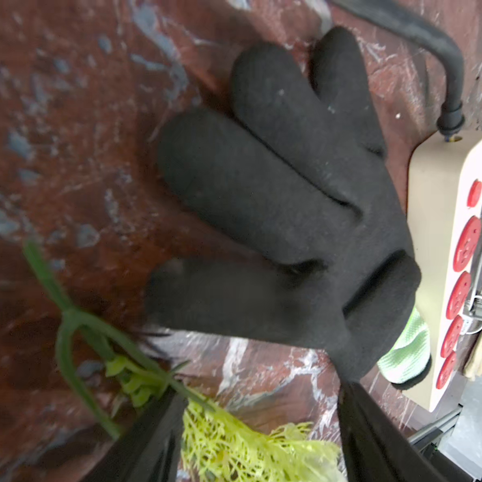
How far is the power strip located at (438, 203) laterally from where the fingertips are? right 10.5 centimeters
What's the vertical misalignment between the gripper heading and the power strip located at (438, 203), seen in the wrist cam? up 3.4 centimeters
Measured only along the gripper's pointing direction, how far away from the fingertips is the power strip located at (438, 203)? 9.1 centimeters
